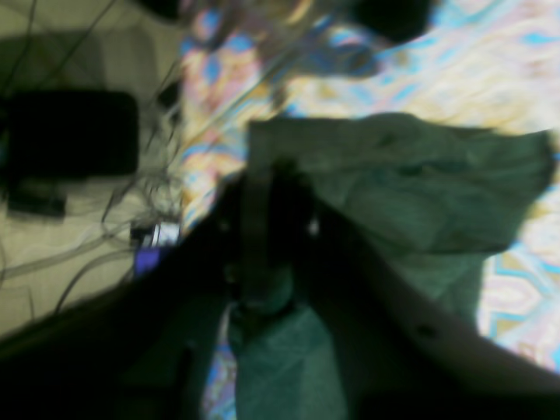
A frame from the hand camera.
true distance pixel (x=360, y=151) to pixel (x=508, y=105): 11.3cm.
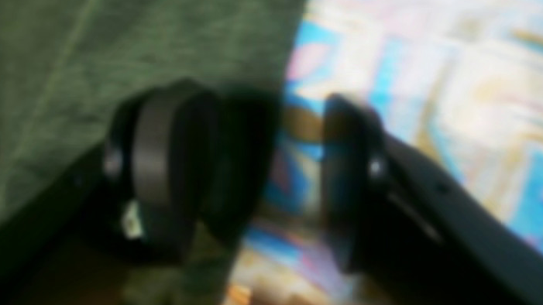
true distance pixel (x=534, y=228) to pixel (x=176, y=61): 10.5cm.
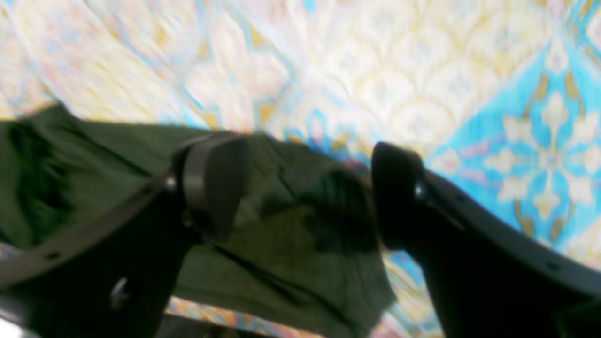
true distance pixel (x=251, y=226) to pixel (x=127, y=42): 17.6cm.
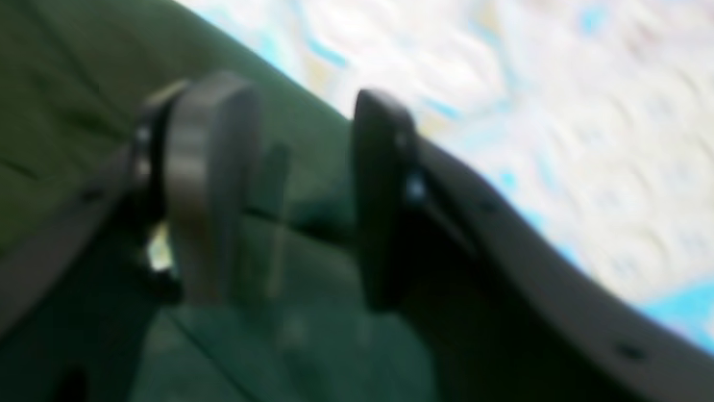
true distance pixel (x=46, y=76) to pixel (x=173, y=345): 11.3cm.
